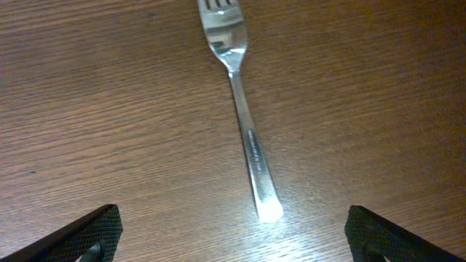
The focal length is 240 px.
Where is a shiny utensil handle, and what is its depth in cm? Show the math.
Pixel: (269, 207)
Edges: (235, 70), (272, 221)
Span in pixels = √((272 − 235)² + (221 − 70)²) = 155 px
Actual span ≈ 11.8 cm
Distance = focal length × actual span ÷ span in pixels = 240 × 11.8 ÷ 155 = 18.3 cm
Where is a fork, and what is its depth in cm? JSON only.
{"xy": [222, 19], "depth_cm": 15.3}
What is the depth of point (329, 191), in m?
0.189
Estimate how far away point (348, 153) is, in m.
0.187
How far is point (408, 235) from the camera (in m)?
0.067
